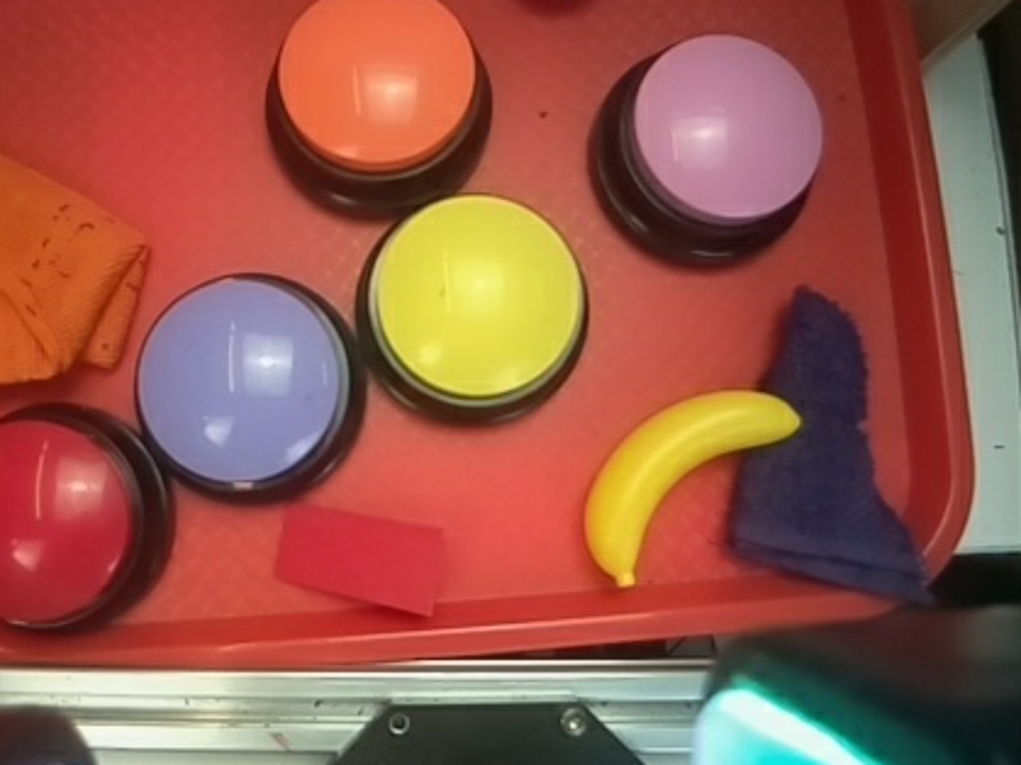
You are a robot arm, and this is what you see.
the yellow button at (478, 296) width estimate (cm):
8
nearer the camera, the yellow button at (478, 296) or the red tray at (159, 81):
yellow button
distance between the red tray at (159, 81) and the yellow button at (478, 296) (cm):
17
